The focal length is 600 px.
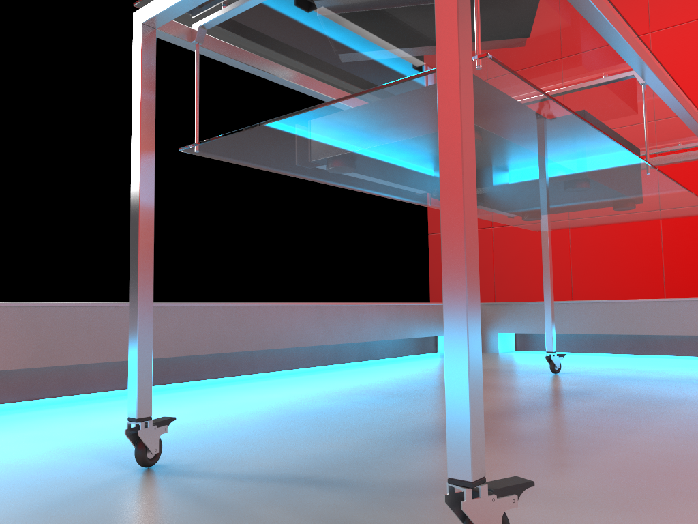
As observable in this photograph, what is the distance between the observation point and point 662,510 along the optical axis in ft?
2.17

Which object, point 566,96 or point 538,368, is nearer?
point 566,96

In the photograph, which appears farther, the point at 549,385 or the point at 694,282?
the point at 694,282

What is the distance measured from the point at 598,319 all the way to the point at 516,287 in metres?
1.11

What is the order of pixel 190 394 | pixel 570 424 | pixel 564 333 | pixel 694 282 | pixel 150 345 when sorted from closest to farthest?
pixel 150 345, pixel 570 424, pixel 190 394, pixel 564 333, pixel 694 282

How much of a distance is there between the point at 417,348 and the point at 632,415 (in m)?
1.78

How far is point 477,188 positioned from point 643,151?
0.81 metres

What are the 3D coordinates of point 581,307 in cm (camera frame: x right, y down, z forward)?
(107, 21, 277)

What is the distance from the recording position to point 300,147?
3.06ft

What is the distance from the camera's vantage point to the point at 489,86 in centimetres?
69

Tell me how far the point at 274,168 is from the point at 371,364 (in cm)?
158

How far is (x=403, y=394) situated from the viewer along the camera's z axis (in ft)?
5.22

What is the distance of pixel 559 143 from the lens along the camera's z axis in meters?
0.94

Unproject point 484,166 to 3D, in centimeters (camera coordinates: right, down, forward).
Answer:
(24, -17, 108)

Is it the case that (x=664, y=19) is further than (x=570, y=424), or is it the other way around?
(x=664, y=19)

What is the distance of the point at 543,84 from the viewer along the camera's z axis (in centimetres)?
126

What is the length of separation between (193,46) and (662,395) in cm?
135

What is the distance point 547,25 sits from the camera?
996mm

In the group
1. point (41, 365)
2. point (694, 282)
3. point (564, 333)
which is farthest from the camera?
point (694, 282)

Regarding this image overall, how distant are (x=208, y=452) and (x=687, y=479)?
0.69 meters

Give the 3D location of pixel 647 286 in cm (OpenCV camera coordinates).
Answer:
(165, 13, 333)

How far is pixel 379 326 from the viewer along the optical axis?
244cm

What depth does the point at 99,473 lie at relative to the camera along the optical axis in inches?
33.3
